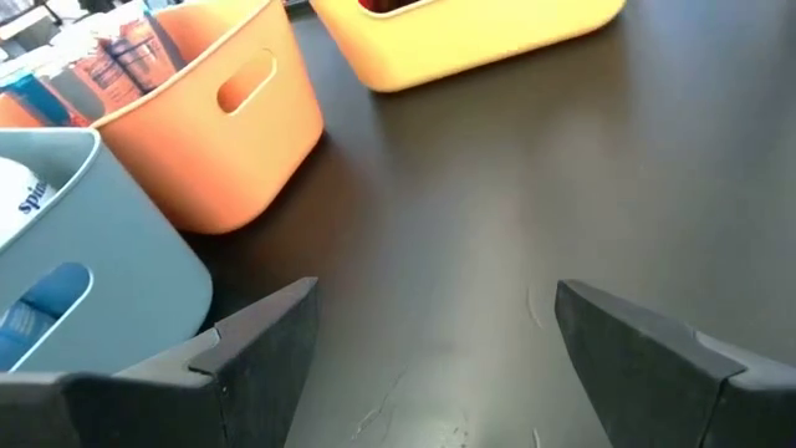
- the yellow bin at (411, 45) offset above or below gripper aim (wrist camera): 3 inches up
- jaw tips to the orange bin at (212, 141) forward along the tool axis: 7 inches
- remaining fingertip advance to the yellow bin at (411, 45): 11 inches
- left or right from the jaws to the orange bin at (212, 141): Left
